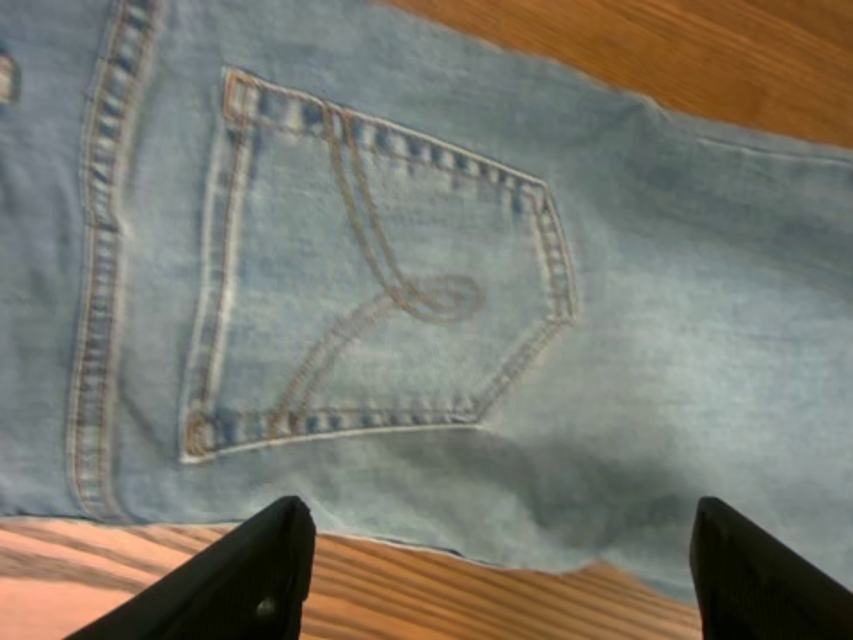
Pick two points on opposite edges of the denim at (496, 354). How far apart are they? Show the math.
Actual size: about 23.0 cm
Edges: (475, 561), (528, 57)
Apparent size = sqrt((528 - 475)^2 + (561 - 57)^2) = 507 px
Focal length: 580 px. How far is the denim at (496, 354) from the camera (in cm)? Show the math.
Distance from the camera = focal length * actual size / apparent size = 580 * 23.0 / 507 = 26.3 cm
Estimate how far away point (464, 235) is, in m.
0.25
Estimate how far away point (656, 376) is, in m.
0.28
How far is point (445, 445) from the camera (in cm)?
26.4
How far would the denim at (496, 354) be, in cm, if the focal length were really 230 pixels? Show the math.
Distance from the camera = focal length * actual size / apparent size = 230 * 23.0 / 507 = 10.4 cm
